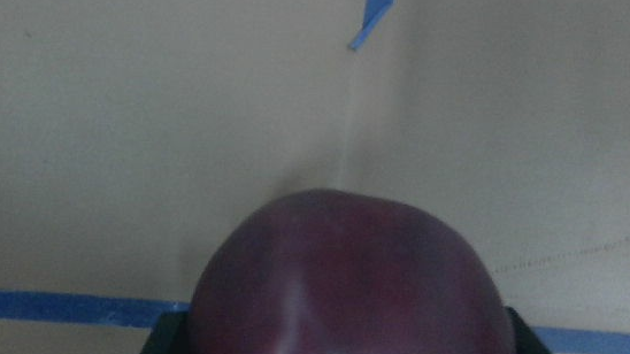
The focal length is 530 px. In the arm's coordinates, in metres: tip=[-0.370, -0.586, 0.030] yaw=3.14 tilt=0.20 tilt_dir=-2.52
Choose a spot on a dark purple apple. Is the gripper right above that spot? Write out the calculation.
Dark purple apple: pixel (342, 299)
Where the gripper would land: (334, 325)
Error right in the picture ≈ -0.002 m
Error up in the picture ≈ 0.015 m
Picture right, in the arm's axes = (cos(yaw), sin(yaw)) = (cos(3.14), sin(3.14)) = (-1.000, 0.002)
Picture up, in the arm's axes = (-sin(yaw), cos(yaw)) = (-0.002, -1.000)
Move = error right × picture right + error up × picture up = -0.002 × (-1.000, 0.002) + 0.015 × (-0.002, -1.000) = (0.002, -0.015) m
New position = tip + move = (-0.370, -0.586) + (0.002, -0.015) = (-0.368, -0.601) m
Length of the move = √(0.002² + (-0.015)²) = 0.015 m
Lined up (within 0.02 m)? 0.015 < 0.02, so yes
